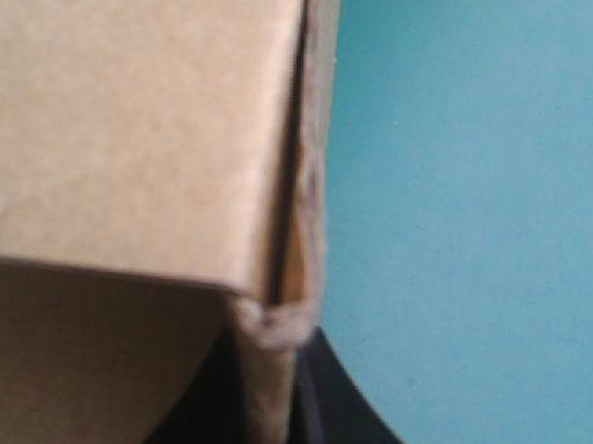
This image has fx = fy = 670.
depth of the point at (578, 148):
0.284 m
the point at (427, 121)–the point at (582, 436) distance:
0.134 m
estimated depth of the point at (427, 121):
0.290 m
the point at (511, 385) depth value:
0.251 m
